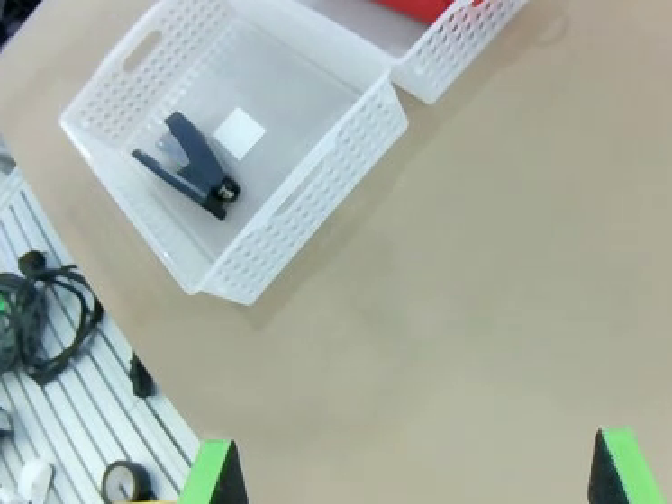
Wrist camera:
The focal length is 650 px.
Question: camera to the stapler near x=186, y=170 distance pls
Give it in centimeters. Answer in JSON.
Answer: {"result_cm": 56.0}

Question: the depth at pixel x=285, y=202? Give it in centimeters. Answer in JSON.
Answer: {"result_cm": 45.3}

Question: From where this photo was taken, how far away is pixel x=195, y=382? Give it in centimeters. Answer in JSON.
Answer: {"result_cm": 51.0}

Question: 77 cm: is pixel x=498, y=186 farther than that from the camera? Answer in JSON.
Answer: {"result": false}

